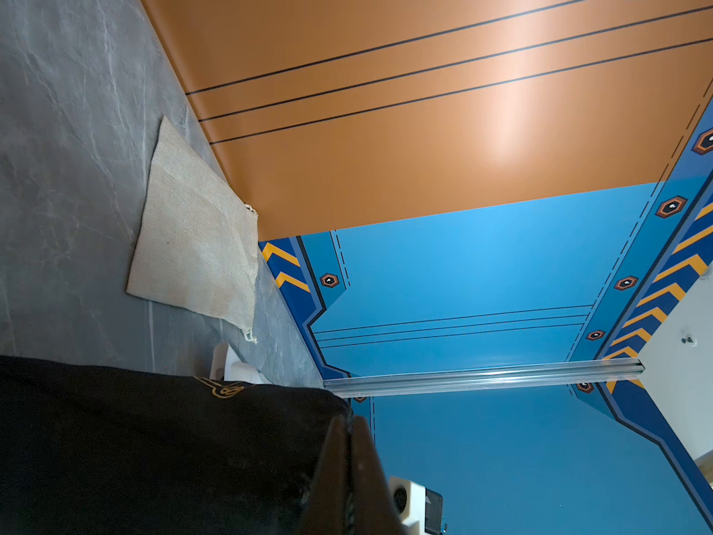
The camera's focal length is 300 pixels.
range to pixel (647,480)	29.2 in
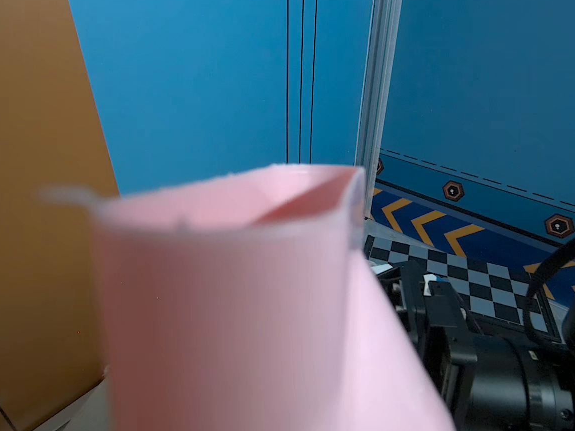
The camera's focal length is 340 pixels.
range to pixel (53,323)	16.9 in
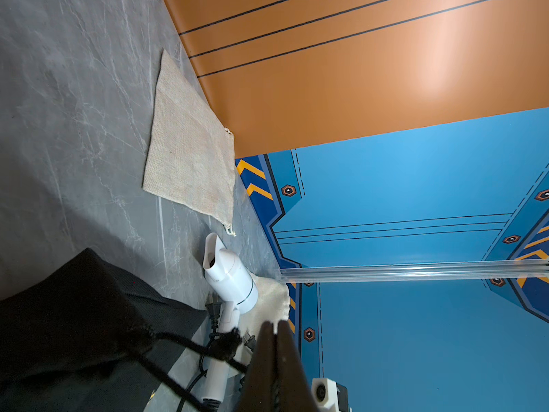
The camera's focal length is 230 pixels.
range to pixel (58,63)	8.3 in
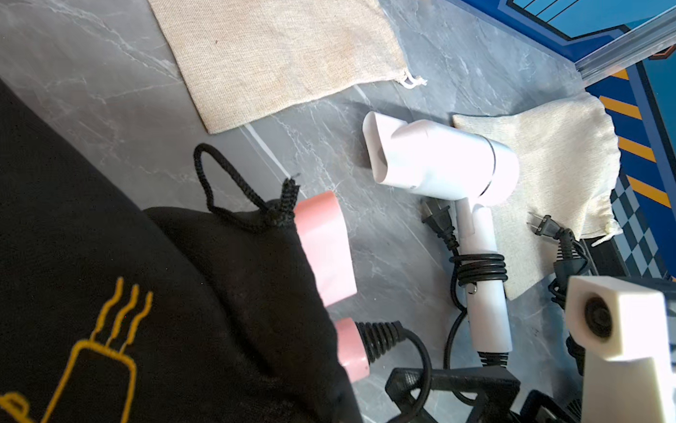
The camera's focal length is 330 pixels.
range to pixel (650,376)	5.7 in
